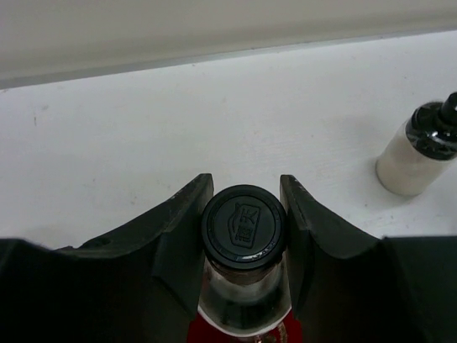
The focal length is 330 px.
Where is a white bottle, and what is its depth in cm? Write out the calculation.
Location: (428, 141)
Edge pixels: (407, 122), (451, 163)
Apparent size = √((451 − 407)² + (163 − 122)²) = 60 px
Actual size ≈ 5.8 cm
Depth = focal length × actual size ÷ apparent size = 330 × 5.8 ÷ 60 = 31.9 cm
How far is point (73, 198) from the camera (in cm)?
38.1
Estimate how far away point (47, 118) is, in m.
0.439
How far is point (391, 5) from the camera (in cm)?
51.6
